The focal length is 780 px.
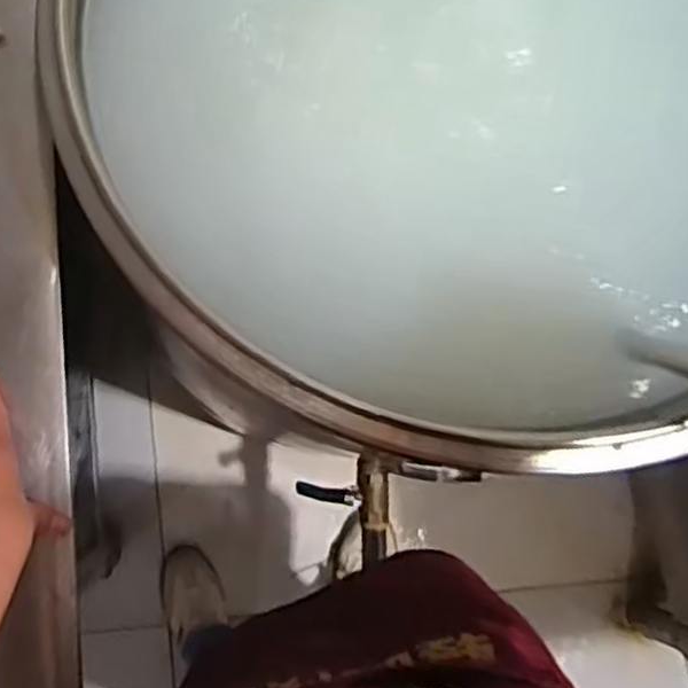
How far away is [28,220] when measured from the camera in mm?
554

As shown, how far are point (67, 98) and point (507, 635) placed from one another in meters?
0.489

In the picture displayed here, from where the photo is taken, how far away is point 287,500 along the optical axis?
1273mm

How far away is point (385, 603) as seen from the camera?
2.685 ft

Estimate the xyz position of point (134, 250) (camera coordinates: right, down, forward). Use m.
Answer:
(-0.130, -0.058, 0.464)

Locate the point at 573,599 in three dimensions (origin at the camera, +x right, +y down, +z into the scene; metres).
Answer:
(0.322, 0.369, 1.332)

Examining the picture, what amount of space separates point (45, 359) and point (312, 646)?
1.340ft

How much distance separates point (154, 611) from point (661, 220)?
93.3cm

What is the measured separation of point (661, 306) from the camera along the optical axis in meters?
0.584

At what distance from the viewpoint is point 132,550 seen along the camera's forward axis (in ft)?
3.986

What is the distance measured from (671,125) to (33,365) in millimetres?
490

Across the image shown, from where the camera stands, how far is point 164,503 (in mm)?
1240

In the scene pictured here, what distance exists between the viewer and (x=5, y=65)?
57.0 centimetres

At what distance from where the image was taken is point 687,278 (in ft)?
1.937

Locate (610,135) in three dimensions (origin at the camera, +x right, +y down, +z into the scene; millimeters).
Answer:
(188, -156, 607)

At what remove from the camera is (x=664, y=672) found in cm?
133.5
